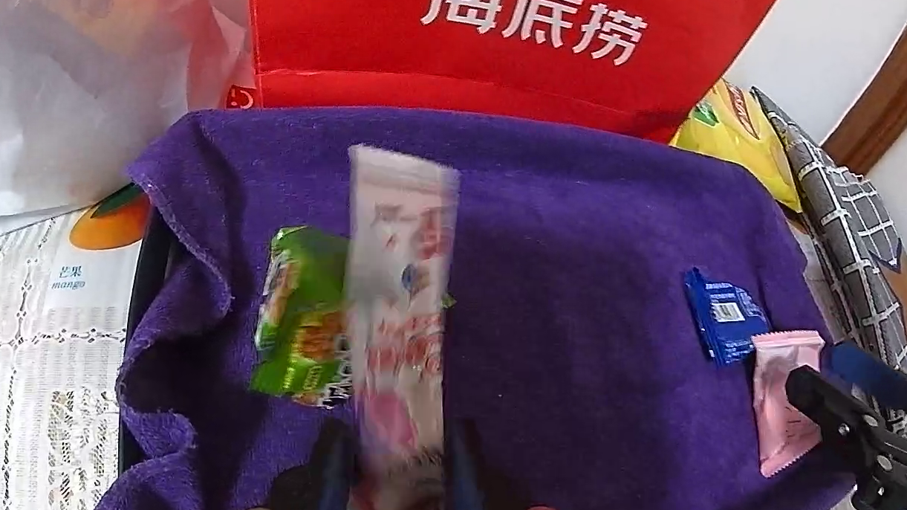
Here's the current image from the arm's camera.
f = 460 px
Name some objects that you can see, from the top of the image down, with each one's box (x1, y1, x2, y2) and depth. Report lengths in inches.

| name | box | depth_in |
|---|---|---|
| yellow chip bag | [670, 80, 802, 212] | 9.2 |
| small blue packet | [684, 267, 771, 365] | 7.2 |

